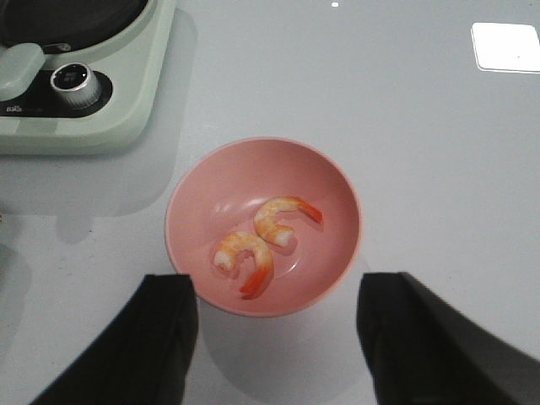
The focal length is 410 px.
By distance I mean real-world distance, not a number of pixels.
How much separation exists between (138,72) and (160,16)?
73 mm

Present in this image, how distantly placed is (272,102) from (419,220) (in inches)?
7.13

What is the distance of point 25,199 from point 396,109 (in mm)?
354

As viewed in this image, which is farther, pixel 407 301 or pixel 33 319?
pixel 33 319

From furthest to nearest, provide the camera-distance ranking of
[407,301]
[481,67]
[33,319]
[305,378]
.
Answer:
[481,67], [33,319], [305,378], [407,301]

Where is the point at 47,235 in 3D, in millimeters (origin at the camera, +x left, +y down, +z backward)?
(185, 36, -352)

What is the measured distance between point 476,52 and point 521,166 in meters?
0.144

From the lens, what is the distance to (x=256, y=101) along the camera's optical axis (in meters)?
0.420

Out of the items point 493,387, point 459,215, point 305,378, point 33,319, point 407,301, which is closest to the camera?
point 493,387

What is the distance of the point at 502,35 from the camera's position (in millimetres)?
453

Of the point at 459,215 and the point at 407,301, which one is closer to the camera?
the point at 407,301

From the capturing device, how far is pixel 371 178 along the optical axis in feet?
1.218

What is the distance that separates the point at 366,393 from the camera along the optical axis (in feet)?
0.939

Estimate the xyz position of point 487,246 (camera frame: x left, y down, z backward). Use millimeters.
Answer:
(-176, 43, -336)

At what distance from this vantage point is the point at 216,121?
0.409 m

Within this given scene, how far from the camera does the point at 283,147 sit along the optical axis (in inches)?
12.82

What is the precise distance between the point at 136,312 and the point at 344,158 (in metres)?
0.311

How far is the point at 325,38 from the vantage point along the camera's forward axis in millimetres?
461

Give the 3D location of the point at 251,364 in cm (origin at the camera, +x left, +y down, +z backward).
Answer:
(1.2, 12.3, -29.9)

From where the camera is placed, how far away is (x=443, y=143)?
15.24 inches

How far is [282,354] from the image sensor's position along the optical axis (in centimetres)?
30.2

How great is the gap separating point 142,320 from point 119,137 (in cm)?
27.9

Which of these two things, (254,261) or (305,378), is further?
(254,261)
